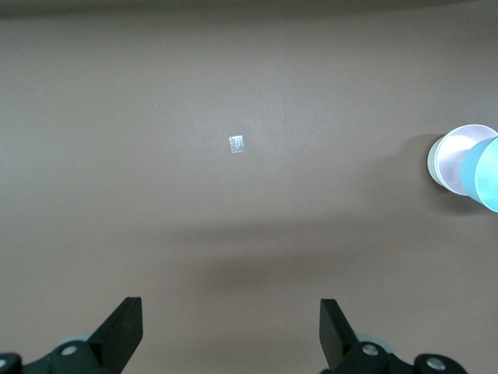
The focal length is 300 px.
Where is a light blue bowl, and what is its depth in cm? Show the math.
Location: (479, 164)
Endpoints: (479, 142), (479, 202)
Size in pixels = 202 - 142 = 60 px
Actual size ≈ 9.4 cm
Depth = focal length * actual size / size in pixels = 300 * 9.4 / 60 = 47.0 cm
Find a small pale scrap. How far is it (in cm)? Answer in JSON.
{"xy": [236, 140], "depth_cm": 55.2}
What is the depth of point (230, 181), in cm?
55.8
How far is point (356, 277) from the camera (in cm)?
56.5
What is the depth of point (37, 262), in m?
0.58
